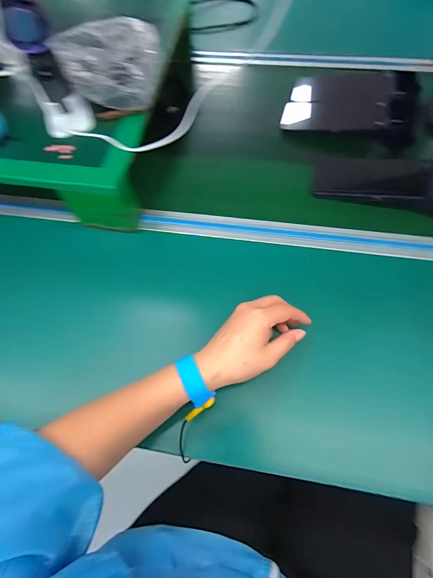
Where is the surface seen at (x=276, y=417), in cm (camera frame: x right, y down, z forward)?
(11.0, 23.4, 59.0)

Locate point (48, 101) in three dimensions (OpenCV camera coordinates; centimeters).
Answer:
(-23.3, -26.0, 41.7)

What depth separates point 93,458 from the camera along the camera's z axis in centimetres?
29.4

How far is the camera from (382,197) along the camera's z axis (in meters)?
0.48

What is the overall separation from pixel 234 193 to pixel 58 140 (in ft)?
1.50

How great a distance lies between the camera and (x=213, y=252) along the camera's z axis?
1.22 meters

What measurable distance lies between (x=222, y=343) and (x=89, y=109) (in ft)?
1.29

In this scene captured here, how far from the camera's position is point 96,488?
294 millimetres

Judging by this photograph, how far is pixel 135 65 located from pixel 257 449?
0.66 m

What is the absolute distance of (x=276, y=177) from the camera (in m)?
0.79

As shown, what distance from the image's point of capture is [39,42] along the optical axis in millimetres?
340

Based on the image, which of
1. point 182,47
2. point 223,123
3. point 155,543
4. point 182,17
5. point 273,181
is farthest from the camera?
point 273,181

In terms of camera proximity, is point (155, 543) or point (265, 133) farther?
point (265, 133)

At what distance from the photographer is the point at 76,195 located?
1.439 feet

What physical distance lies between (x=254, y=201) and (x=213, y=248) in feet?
1.37

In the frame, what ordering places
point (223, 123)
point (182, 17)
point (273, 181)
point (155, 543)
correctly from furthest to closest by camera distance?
point (273, 181)
point (223, 123)
point (182, 17)
point (155, 543)

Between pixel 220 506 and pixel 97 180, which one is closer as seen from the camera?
pixel 97 180

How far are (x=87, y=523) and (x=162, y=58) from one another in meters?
0.60

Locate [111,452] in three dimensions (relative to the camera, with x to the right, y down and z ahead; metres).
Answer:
(-0.102, 0.157, 0.311)

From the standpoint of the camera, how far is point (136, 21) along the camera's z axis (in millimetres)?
466

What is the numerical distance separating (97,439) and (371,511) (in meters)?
0.41

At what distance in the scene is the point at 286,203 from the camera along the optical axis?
0.81 m

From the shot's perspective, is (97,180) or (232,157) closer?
(97,180)
